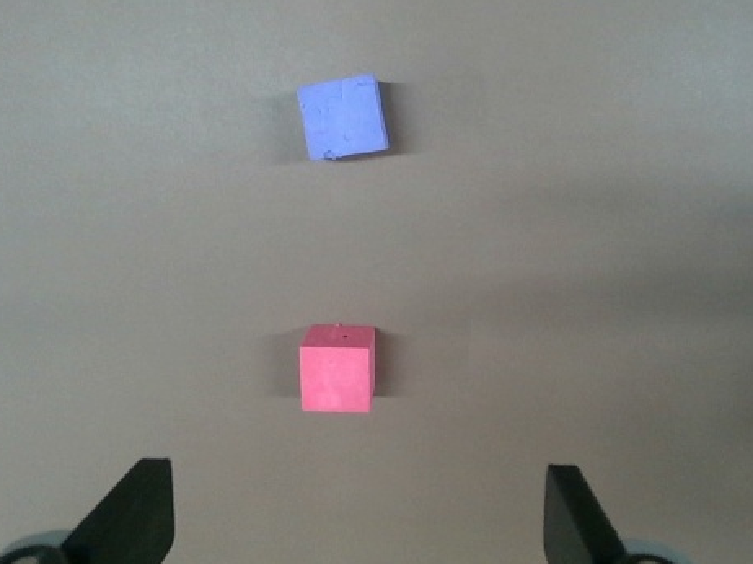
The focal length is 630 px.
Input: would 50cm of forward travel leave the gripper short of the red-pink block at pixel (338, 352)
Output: no
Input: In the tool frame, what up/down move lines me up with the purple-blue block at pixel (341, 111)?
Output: It's 150mm up in the gripper's frame.
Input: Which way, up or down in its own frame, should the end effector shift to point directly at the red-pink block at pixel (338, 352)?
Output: It's down.
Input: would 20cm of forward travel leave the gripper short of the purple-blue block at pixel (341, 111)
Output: yes
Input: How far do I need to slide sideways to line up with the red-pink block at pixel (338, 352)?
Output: Should be 42mm left.
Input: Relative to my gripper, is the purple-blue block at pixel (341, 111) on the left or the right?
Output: Left.
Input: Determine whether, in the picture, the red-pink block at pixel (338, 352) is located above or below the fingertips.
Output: The red-pink block at pixel (338, 352) appears above the fingertips in the picture.
